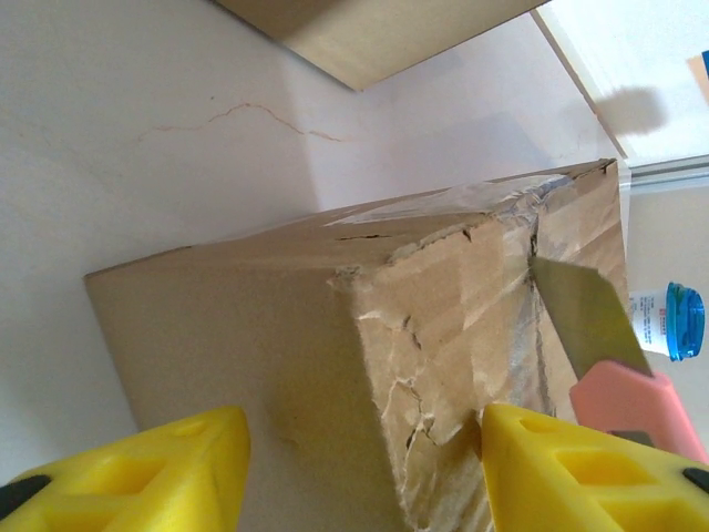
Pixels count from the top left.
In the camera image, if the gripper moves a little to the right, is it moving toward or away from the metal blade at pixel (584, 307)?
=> Toward
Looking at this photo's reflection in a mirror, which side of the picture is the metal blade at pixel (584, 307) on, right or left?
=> Left
